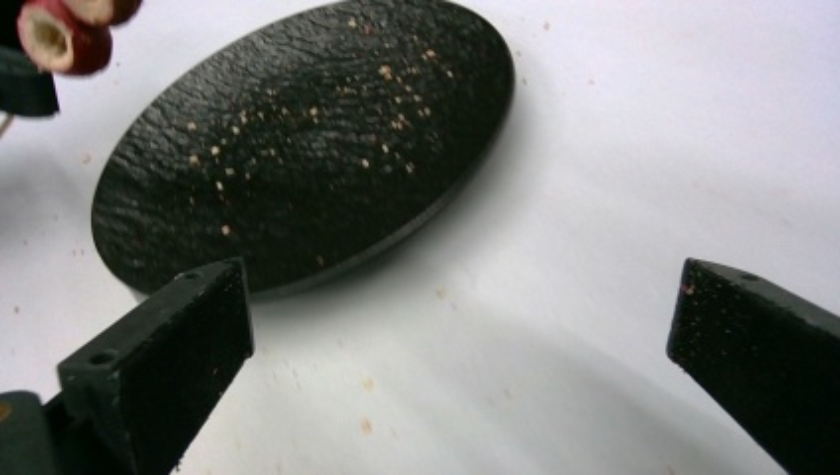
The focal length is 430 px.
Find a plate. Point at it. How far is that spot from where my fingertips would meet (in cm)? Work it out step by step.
Where the fingertips would meet: pixel (452, 262), depth ≈ 11.2 cm
Plate: pixel (300, 149), depth ≈ 21.1 cm
Ahead = object depth - fingertip depth = 21.1 - 11.2 = 9.9 cm
Right of the fingertips ≈ -6.7 cm
Down from the fingertips ≈ -5.0 cm
Straight-line distance = √(ahead² + right² + down²) = √(9.9² + (-6.7)² + (-5.0)²) = 13.0 cm
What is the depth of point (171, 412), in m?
0.064
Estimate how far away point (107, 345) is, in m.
0.060
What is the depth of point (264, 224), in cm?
18.2
